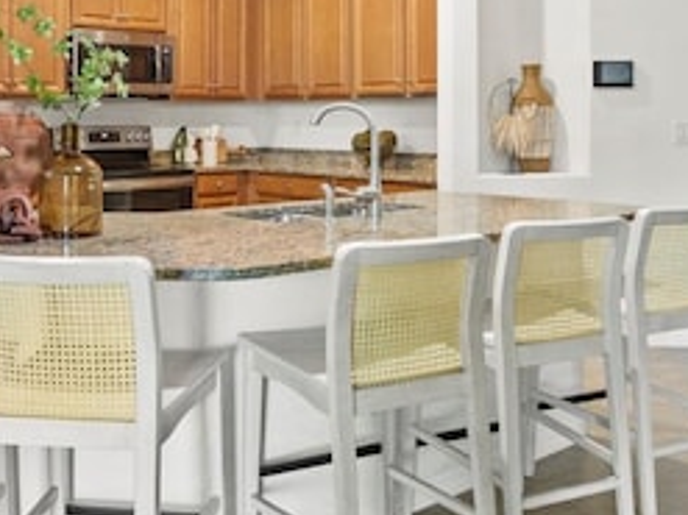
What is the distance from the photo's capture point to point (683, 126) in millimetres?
4824

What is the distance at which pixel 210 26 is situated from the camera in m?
6.23

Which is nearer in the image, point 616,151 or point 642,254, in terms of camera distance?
point 642,254

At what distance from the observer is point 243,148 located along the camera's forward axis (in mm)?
6796

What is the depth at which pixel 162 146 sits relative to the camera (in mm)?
6428

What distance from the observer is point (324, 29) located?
19.5ft

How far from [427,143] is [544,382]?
8.97 ft

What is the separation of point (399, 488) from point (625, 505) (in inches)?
25.3

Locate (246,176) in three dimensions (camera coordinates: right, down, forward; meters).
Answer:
(-0.63, -0.53, 6.30)

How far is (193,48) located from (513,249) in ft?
14.1

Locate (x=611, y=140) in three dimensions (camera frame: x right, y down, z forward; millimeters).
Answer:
(1325, -589, 4834)

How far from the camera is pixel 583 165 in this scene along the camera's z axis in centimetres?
486

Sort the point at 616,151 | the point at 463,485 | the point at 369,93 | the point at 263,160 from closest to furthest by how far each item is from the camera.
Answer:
the point at 463,485 < the point at 616,151 < the point at 369,93 < the point at 263,160

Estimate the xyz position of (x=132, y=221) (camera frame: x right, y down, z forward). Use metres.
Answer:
(-0.61, -0.11, 2.82)

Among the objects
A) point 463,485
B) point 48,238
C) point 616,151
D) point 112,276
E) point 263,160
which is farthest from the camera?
point 263,160

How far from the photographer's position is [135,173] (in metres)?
5.88

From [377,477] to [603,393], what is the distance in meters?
0.88

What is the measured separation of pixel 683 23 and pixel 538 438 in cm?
243

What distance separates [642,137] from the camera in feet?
15.8

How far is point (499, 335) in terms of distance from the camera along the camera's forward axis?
2.34m

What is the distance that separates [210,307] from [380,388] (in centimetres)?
55

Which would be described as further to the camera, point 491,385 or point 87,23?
point 87,23
